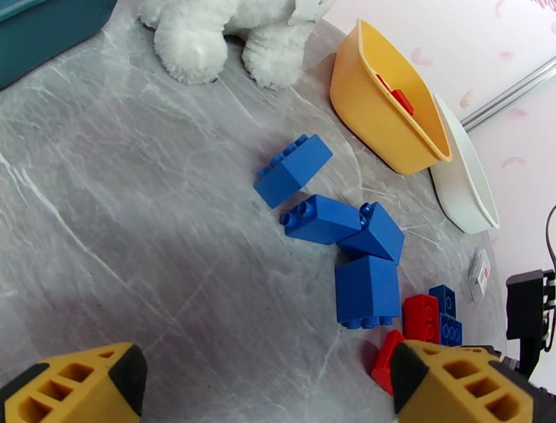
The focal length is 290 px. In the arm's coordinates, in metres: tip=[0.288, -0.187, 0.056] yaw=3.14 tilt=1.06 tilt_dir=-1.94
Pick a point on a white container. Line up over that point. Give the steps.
White container: pixel (465, 200)
Going straight down, the gripper lands at: (215, 358)
Gap right in the picture ≈ 0.319 m
Gap up in the picture ≈ 0.172 m
Picture right, in the arm's axes = (cos(yaw), sin(yaw)) = (cos(3.14), sin(3.14)) = (-1.000, 0.002)
Picture up, in the arm's axes = (-sin(yaw), cos(yaw)) = (-0.002, -1.000)
Move = gap right × picture right + gap up × picture up = 0.319 × (-1.000, 0.002) + 0.172 × (-0.002, -1.000) = (-0.319, -0.171) m
Target = tip + move = (0.288, -0.187) + (-0.319, -0.171) = (-0.031, -0.358) m
Length of the move = √((-0.319)² + (-0.171)²) = 0.362 m
Lined up before the move (within 0.02 m)? 0.362 ≥ 0.02, so no
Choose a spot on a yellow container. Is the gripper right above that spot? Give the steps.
Yellow container: pixel (412, 142)
Going straight down, the gripper lands at: (215, 358)
Gap right in the picture ≈ 0.167 m
Gap up in the picture ≈ 0.184 m
Picture right, in the arm's axes = (cos(yaw), sin(yaw)) = (cos(3.14), sin(3.14)) = (-1.000, 0.002)
Picture up, in the arm's axes = (-sin(yaw), cos(yaw)) = (-0.002, -1.000)
Move = gap right × picture right + gap up × picture up = 0.167 × (-1.000, 0.002) + 0.184 × (-0.002, -1.000) = (-0.167, -0.184) m
Target = tip + move = (0.288, -0.187) + (-0.167, -0.184) = (0.121, -0.371) m
Length of the move = √((-0.167)² + (-0.184)²) = 0.248 m
Lined up (within 0.02 m)? 0.248 ≥ 0.02, so no
